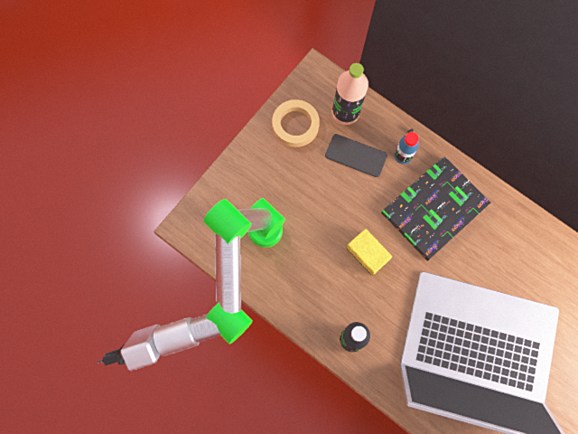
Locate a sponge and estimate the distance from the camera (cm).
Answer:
(368, 251), 151.8 cm

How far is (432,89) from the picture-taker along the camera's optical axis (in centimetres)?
216.6

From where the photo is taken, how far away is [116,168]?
2.595 meters

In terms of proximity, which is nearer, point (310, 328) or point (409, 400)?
point (409, 400)

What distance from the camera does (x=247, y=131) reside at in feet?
5.356

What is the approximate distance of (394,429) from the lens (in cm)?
235.4

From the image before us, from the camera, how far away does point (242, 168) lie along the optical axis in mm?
1605

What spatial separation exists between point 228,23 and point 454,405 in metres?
1.969

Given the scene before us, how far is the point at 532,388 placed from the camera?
146.7 centimetres

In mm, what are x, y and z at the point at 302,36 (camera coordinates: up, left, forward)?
(752, -55, 2778)

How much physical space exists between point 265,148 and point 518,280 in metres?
0.675

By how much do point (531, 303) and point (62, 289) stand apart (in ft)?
5.506

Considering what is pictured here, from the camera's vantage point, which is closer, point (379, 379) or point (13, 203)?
point (379, 379)

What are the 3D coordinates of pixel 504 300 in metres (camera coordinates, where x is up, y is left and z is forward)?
(-0.191, -0.492, 1.521)

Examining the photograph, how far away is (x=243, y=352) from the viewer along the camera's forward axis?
2414 mm

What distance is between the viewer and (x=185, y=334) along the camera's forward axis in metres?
1.243

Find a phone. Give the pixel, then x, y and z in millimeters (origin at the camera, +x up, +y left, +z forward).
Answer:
(356, 155), at (148, -163, 1613)

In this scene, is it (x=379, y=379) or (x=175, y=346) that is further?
(x=379, y=379)

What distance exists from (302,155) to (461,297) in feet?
1.633
